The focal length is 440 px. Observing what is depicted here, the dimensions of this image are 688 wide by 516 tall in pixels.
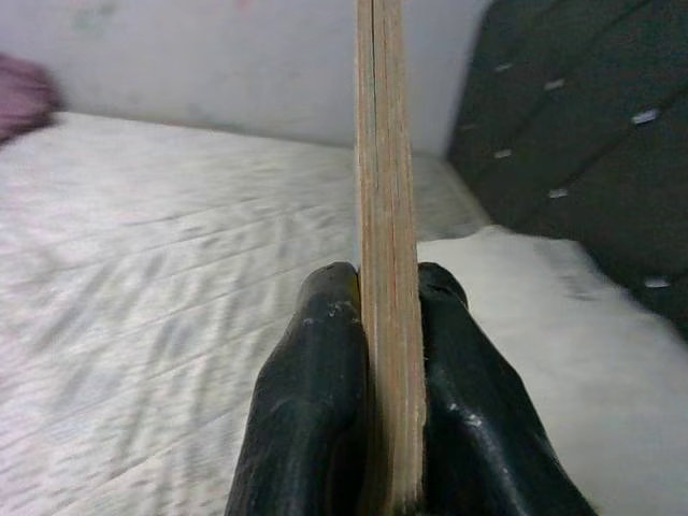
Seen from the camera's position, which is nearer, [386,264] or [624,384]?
[386,264]

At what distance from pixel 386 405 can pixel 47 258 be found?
843mm

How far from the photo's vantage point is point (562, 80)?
84.8 cm

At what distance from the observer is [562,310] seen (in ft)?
1.655

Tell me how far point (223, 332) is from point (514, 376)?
24.38 inches

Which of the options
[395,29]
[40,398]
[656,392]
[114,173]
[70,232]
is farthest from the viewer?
[114,173]

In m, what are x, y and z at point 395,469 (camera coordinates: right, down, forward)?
(0.007, 0.030, 0.062)

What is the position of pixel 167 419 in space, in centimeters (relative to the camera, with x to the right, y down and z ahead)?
(-21.0, 18.8, 50.7)

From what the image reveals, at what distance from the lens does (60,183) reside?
0.962 meters

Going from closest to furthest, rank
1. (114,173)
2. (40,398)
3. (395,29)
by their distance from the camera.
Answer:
1. (395,29)
2. (40,398)
3. (114,173)

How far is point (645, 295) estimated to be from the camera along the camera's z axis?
60.6 cm

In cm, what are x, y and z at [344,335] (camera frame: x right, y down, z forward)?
(-0.1, 1.2, 6.8)

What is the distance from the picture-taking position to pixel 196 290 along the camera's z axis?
2.343 ft

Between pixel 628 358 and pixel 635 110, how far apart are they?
41.9cm

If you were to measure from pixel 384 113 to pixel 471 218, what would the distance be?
1.056 meters

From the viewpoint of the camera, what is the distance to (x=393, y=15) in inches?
4.00

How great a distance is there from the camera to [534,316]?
50.3cm

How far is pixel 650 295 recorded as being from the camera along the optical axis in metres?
0.598

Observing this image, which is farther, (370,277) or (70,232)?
(70,232)

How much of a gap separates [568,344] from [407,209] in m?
0.452

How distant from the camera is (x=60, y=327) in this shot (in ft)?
1.983

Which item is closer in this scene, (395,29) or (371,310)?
(371,310)

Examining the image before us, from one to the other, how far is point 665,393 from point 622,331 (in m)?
0.083
